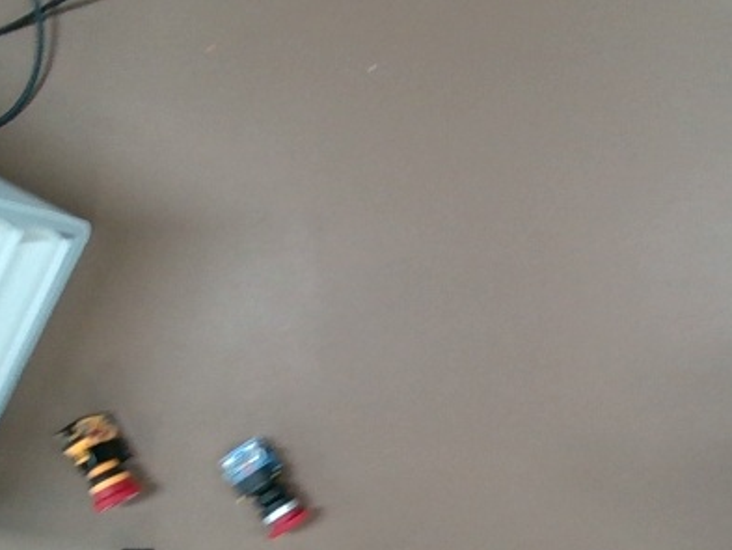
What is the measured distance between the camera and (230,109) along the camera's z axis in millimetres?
623

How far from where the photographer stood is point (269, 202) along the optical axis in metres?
0.613

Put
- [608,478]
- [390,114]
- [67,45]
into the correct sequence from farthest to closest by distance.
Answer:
[67,45]
[390,114]
[608,478]

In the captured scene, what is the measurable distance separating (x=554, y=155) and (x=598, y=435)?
0.227m

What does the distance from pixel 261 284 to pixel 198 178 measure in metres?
0.105

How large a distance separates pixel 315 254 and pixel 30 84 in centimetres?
29.2

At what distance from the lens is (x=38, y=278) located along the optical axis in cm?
60.9

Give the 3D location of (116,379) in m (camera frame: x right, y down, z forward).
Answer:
(-0.212, 0.090, 0.625)

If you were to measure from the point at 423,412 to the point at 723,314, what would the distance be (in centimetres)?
25.1

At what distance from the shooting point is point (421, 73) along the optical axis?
0.599m

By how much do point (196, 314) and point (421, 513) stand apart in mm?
250

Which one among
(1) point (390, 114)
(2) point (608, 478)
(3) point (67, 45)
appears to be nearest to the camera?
(2) point (608, 478)

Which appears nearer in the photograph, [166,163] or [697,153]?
[697,153]

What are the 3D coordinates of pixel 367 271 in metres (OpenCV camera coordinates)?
(0.002, -0.002, 0.596)

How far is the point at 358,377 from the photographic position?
1.942 feet

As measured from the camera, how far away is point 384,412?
58.7 centimetres

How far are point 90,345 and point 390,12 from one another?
14.85 inches

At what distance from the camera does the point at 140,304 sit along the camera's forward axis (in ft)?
2.052

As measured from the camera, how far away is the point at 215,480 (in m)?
0.606

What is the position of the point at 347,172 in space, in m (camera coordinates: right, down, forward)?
(-0.015, -0.083, 0.604)

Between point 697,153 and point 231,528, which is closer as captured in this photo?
point 697,153

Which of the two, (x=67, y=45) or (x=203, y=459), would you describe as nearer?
(x=203, y=459)

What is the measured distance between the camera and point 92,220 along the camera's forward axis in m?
0.637
